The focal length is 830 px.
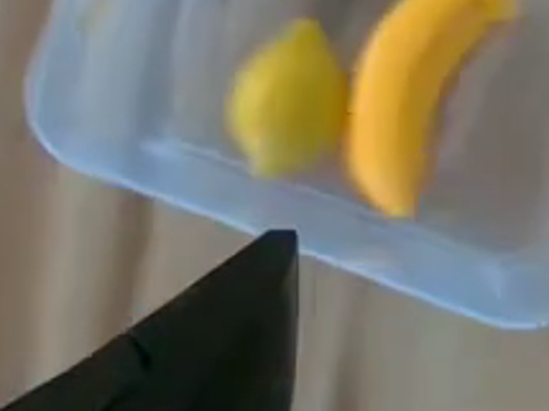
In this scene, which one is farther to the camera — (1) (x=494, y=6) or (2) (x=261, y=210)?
(2) (x=261, y=210)

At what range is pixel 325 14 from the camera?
342mm

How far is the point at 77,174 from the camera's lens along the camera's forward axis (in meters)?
0.374

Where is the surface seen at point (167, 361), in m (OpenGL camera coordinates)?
(-0.009, -0.013, -0.072)

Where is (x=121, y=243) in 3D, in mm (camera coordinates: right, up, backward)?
(-64, -16, -370)

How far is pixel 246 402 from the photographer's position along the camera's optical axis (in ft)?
0.265

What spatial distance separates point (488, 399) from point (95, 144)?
198mm

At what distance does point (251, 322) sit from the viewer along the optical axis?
0.081 m

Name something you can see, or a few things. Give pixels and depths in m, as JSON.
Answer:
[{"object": "yellow banana", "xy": [417, 88], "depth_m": 0.303}]

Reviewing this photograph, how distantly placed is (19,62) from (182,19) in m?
0.077

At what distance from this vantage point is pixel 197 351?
74 millimetres

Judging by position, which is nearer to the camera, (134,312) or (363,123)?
(363,123)

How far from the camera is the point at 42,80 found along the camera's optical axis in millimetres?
376

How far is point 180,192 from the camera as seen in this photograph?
0.362 m

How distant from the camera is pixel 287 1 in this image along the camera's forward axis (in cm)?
34.6

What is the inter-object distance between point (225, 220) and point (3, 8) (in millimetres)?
139

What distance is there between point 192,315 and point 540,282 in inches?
10.62

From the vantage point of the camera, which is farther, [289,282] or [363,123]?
[363,123]
